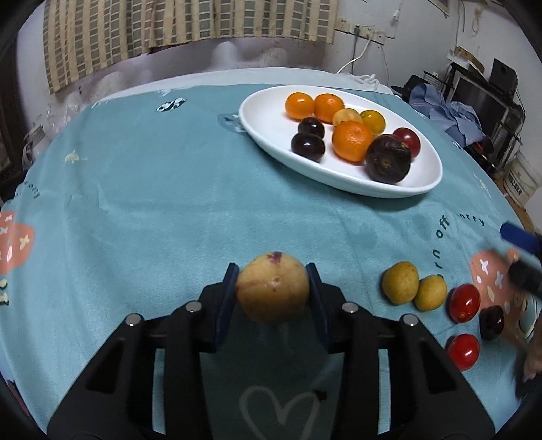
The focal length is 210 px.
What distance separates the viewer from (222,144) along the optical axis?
21.1 centimetres

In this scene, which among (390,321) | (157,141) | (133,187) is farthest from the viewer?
(157,141)

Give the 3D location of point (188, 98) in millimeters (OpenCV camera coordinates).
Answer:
(-143, -203, 300)

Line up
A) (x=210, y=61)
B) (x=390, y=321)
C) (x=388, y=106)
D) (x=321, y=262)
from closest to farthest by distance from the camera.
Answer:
(x=390, y=321) → (x=321, y=262) → (x=388, y=106) → (x=210, y=61)

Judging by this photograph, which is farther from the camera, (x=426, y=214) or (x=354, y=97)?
(x=354, y=97)

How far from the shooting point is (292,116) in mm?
252

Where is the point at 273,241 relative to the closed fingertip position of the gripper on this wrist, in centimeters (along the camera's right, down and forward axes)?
(0.2, -1.7, 1.1)

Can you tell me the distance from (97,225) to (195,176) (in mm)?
102

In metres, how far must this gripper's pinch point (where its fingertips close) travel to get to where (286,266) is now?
0.03

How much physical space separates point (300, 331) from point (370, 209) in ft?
0.38

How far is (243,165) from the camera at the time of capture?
191 mm

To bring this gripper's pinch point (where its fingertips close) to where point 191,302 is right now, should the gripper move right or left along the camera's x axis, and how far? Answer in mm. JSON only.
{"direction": "left", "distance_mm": 35}

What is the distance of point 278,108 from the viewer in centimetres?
26.0

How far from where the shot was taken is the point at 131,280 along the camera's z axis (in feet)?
0.36

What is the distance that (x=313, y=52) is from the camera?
81.1cm

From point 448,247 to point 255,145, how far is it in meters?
0.22

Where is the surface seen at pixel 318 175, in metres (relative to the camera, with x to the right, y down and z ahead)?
(0.036, -0.031, 0.154)

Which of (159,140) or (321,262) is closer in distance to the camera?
(321,262)

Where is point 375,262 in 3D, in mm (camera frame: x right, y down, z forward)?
(75, 34, 134)

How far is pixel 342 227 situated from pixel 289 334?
0.09m

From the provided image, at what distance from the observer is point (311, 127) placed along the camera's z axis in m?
0.20

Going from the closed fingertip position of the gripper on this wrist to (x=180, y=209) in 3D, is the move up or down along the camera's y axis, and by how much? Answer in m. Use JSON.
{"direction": "up", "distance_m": 0.039}

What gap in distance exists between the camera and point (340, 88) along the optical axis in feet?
1.26

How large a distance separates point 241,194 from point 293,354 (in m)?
0.12

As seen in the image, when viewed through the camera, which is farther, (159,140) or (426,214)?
(159,140)

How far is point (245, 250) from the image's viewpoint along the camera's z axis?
0.14 meters

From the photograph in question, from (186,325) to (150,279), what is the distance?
6.8cm
